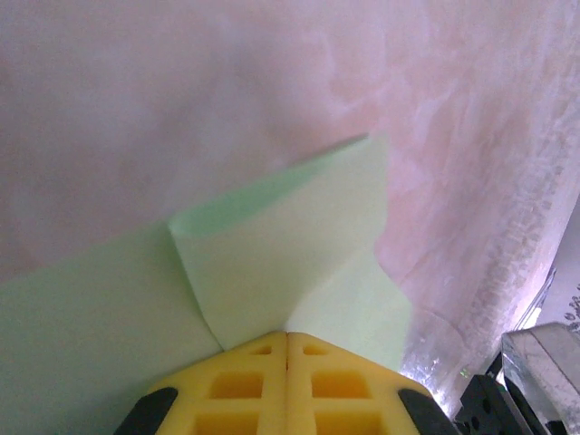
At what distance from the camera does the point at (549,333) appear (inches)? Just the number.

5.4

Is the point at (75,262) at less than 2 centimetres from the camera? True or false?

False.

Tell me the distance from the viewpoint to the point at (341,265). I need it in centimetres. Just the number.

10.3

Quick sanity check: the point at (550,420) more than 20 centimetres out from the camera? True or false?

False.

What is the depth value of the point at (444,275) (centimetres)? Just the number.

17.5

